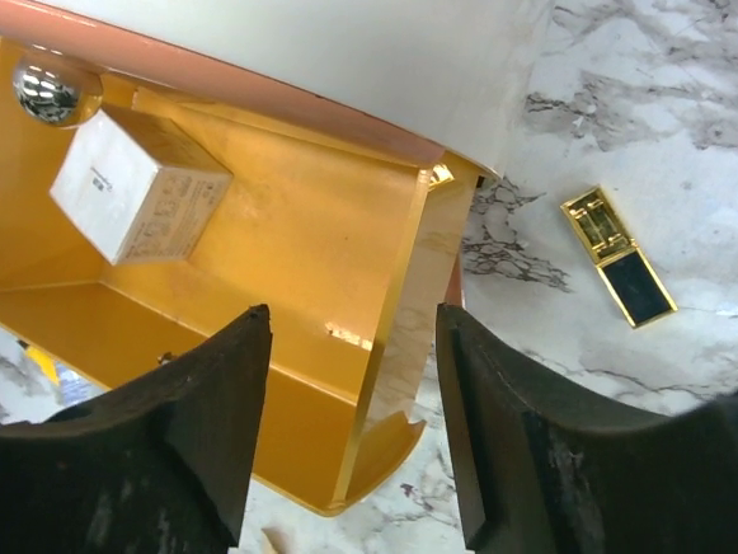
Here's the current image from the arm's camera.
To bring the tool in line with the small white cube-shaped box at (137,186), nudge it left.
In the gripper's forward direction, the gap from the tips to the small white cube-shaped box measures 0.085 m.
